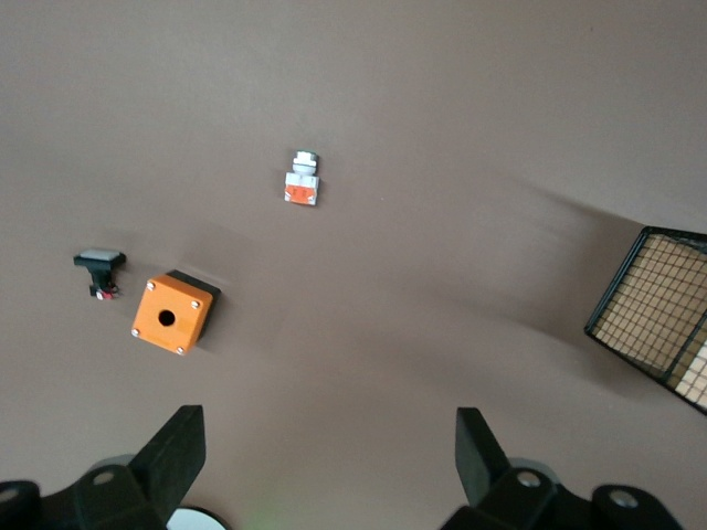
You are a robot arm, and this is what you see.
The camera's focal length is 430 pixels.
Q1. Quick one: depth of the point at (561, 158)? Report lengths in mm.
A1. 526 millimeters

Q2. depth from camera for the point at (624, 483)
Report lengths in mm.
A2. 613 millimeters

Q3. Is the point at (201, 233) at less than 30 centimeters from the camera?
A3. No

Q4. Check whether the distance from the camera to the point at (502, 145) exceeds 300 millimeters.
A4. Yes

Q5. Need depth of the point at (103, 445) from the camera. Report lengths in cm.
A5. 62.7 centimeters

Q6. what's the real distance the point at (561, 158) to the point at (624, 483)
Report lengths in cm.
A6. 47.4 centimeters

